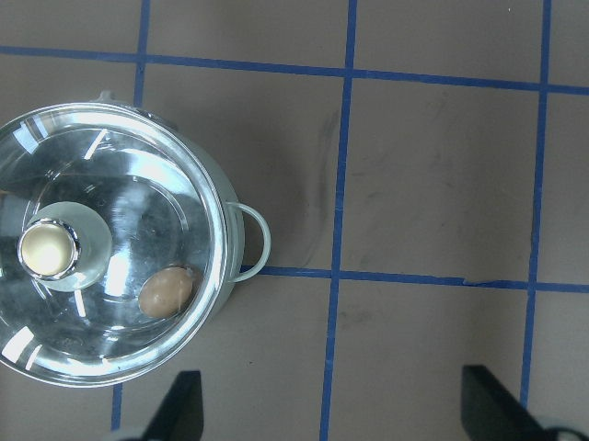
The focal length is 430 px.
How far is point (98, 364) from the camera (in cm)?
37.1
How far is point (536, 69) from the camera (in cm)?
50.5
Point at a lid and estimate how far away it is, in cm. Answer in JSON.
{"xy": [70, 270], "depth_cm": 30.4}
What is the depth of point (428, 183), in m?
0.502
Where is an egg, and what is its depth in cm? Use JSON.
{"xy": [167, 291], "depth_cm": 40.3}
